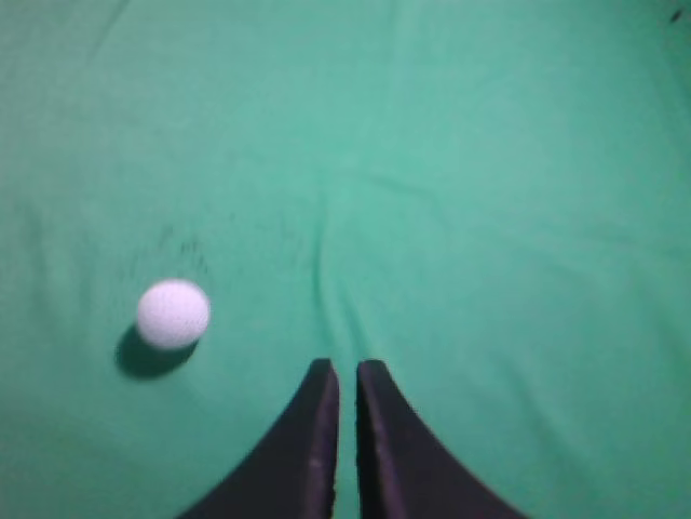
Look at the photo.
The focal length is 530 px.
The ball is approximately 3.8 centimetres in width.
